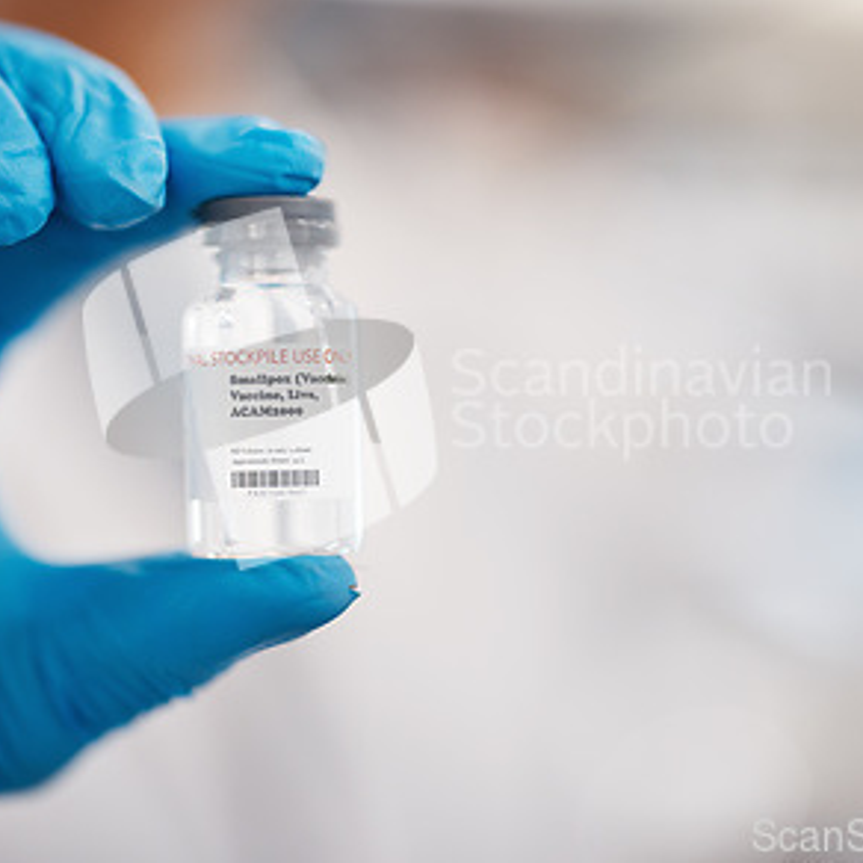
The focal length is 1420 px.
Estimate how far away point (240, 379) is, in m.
0.190
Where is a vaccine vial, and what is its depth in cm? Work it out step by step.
Location: (270, 388)
Opposite edges: (270, 199), (273, 554)
Span in the image = sqrt((273 - 270)^2 + (554 - 199)^2) = 355 px
Actual span ≈ 4.8 cm
Distance = focal length * actual span / span in the image = 1420 * 4.8 / 355 = 19.2 cm
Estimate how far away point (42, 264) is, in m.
0.233
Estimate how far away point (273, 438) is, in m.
0.189
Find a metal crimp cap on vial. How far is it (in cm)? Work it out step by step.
Location: (291, 208)
Opposite edges: (196, 214), (335, 220)
Span in the image = sqrt((335 - 196)^2 + (220 - 214)^2) = 139 px
Actual span ≈ 2.0 cm
Distance = focal length * actual span / span in the image = 1420 * 2.0 / 139 = 20.4 cm
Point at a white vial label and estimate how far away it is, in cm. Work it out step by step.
Location: (276, 421)
Opposite edges: (187, 376), (356, 462)
Span in the image = sqrt((356 - 187)^2 + (462 - 376)^2) = 190 px
Actual span ≈ 2.5 cm
Distance = focal length * actual span / span in the image = 1420 * 2.5 / 190 = 18.7 cm
